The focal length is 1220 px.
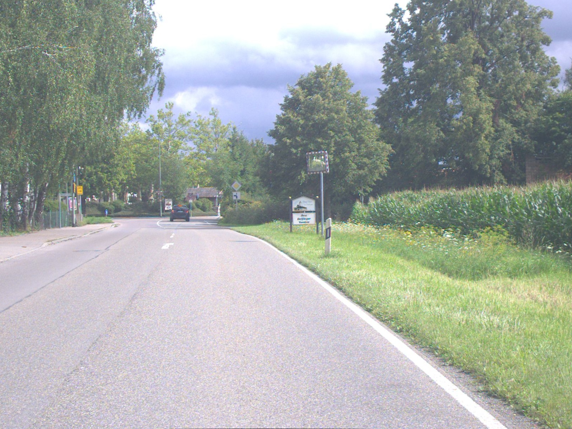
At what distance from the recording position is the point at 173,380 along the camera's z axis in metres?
10.0

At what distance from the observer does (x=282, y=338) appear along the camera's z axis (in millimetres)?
12756

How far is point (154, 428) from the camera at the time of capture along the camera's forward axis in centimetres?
788

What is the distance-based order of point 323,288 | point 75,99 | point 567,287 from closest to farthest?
point 323,288 < point 567,287 < point 75,99

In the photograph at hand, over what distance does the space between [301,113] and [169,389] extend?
68.2 metres

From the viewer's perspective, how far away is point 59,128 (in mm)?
45504

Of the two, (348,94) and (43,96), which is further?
(348,94)

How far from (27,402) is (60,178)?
52.4m

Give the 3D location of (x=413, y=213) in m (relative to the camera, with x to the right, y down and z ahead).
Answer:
(5.33, -0.06, 51.44)

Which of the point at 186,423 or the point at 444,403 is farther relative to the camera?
the point at 444,403

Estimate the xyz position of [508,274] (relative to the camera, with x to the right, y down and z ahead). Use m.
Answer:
(4.39, 1.18, 24.21)

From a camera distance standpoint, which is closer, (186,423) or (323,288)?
(186,423)

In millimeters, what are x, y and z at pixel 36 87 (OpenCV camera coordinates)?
(-7891, -3991, 38536)

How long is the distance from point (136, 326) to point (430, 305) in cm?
370

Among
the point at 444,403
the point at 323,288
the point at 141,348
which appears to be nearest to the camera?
the point at 444,403

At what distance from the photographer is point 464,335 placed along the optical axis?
12315 mm

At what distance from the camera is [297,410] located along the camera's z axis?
8.55 meters

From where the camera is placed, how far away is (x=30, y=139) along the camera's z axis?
137ft

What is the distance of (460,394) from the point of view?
9409 millimetres

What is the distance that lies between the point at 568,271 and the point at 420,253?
21.9 feet

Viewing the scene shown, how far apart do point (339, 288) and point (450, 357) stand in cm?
847

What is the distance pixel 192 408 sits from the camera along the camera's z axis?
28.7 feet

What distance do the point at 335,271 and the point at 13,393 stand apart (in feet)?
45.9
